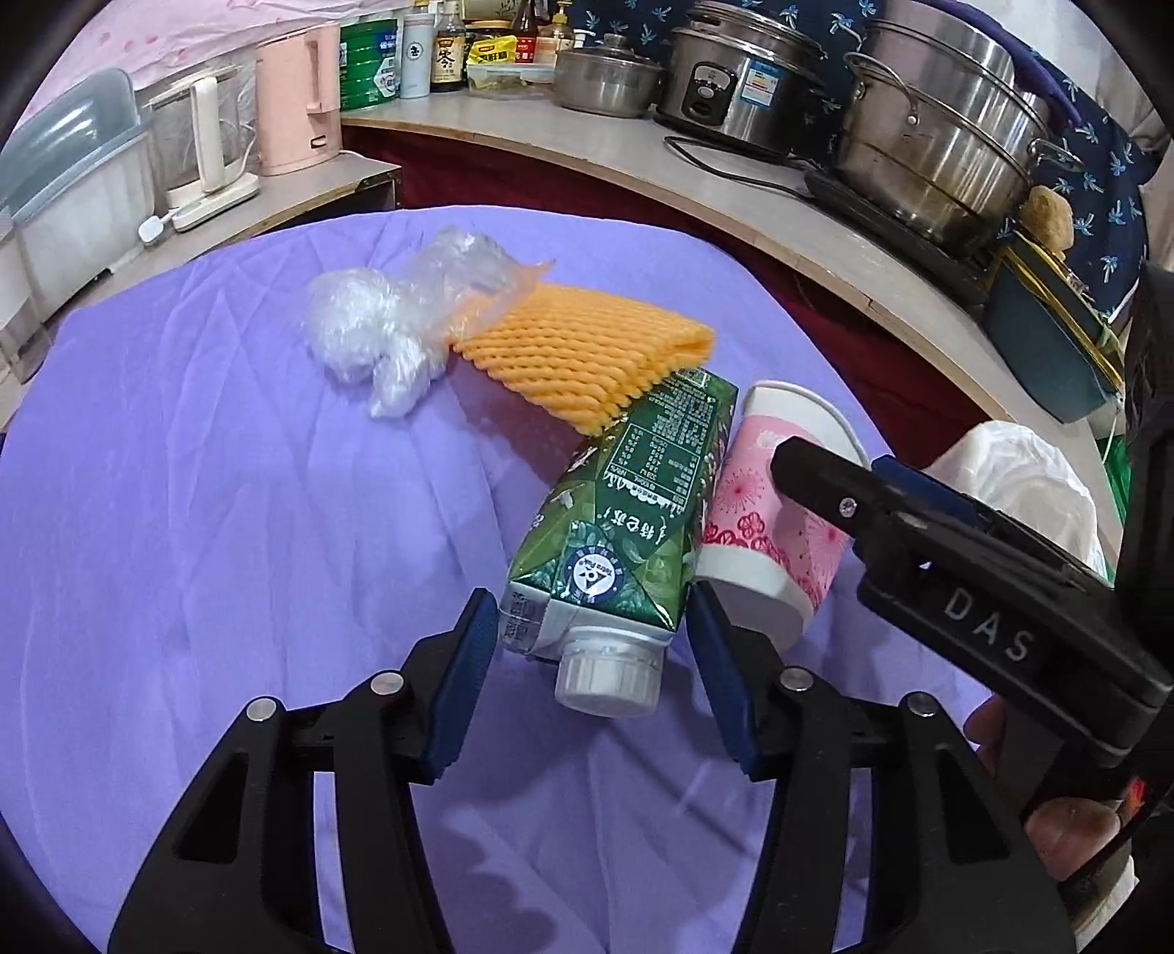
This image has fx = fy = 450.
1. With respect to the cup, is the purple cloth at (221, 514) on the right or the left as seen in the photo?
Left
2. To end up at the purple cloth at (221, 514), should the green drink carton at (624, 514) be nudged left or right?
Left
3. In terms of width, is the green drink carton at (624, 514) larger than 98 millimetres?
No
